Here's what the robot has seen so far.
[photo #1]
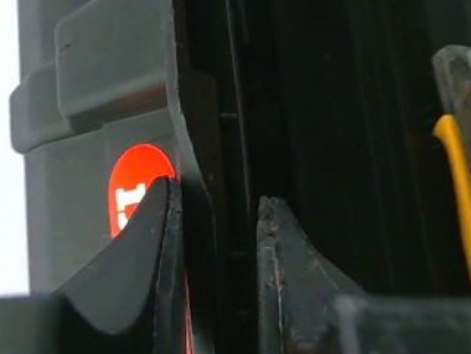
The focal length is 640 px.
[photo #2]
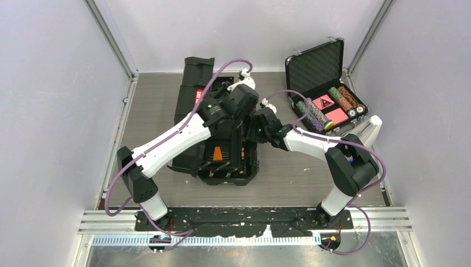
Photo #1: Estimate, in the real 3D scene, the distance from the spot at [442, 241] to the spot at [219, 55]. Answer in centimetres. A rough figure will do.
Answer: 10 centimeters
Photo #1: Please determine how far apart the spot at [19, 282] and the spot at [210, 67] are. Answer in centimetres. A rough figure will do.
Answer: 52 centimeters
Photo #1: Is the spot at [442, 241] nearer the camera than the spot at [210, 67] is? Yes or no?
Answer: no
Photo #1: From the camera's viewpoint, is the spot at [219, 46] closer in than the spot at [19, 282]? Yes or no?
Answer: yes
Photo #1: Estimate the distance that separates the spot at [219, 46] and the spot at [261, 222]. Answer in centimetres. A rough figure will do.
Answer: 5 centimeters
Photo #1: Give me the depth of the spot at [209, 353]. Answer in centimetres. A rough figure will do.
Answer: 13 centimeters
